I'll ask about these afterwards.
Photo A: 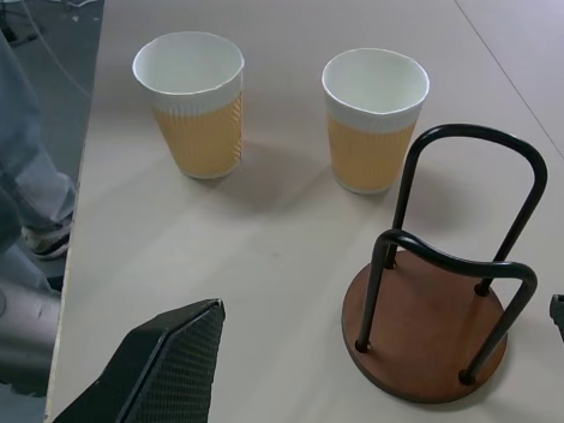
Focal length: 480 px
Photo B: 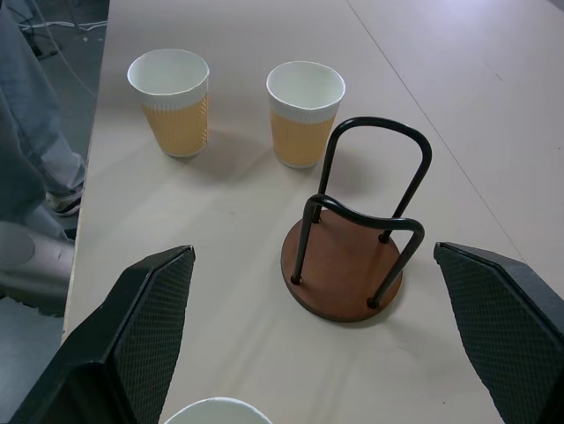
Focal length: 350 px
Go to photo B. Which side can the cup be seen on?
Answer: left
